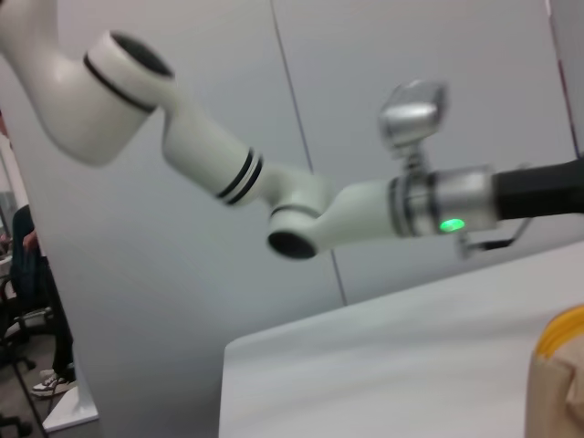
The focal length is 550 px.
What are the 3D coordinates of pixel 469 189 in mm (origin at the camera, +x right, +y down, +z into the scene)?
(156, -28, 507)

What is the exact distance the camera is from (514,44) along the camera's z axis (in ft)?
2.72

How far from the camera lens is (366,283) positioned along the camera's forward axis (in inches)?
33.42

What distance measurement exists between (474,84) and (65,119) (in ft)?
1.93

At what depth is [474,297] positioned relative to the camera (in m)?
0.72

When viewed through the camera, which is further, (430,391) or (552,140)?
(552,140)

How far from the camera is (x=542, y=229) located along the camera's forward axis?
0.86 meters

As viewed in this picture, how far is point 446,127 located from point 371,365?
40.8 cm

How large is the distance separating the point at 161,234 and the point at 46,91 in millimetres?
342

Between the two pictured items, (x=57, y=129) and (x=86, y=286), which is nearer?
(x=57, y=129)

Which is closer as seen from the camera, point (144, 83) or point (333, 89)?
point (144, 83)

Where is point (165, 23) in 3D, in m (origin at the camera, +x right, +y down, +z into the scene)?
(-0.186, -0.276, 0.781)

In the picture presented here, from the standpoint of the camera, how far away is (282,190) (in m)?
0.58

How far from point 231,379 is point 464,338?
0.889 ft

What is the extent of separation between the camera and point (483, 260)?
0.86 m

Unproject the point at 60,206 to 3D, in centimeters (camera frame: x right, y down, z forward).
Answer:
(-33.3, -1.9, 78.1)

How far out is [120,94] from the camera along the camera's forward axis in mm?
492

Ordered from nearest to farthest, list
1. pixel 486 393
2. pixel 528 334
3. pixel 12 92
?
pixel 486 393 < pixel 528 334 < pixel 12 92

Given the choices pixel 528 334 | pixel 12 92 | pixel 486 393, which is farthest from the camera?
pixel 12 92

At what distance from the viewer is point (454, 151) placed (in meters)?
0.84

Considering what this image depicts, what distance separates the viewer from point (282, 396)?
573mm

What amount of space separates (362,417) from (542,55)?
624 millimetres

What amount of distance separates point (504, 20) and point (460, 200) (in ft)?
1.47
